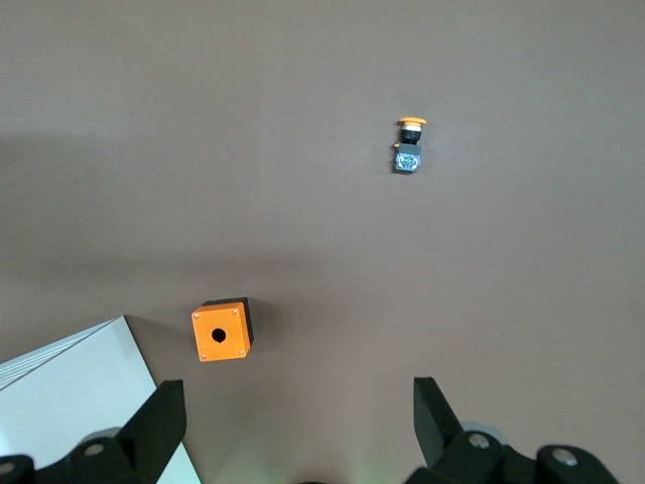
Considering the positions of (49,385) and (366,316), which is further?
(366,316)

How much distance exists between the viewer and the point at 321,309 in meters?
0.634

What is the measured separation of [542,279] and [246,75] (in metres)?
0.561

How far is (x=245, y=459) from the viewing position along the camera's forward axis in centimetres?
67.8

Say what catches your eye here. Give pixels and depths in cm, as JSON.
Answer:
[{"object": "orange-yellow cap", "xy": [412, 121], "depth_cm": 56.2}]

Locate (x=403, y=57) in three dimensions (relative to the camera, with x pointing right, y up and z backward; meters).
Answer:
(0.117, 0.276, -0.576)

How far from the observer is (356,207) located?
0.609m

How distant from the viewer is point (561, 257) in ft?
2.003

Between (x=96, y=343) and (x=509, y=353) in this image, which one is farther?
(x=509, y=353)

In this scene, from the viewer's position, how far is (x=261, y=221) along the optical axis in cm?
61.7

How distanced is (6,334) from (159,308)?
0.890ft

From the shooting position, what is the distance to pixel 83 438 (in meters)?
0.463

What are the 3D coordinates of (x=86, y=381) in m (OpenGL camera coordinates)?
(-0.311, -0.180, -0.504)

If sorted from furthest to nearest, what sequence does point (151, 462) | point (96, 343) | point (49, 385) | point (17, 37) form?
point (17, 37), point (96, 343), point (49, 385), point (151, 462)

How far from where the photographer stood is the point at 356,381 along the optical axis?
650mm

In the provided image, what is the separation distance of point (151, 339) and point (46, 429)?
232 millimetres

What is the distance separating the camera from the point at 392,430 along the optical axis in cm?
66.1

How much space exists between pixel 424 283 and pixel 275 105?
14.26 inches
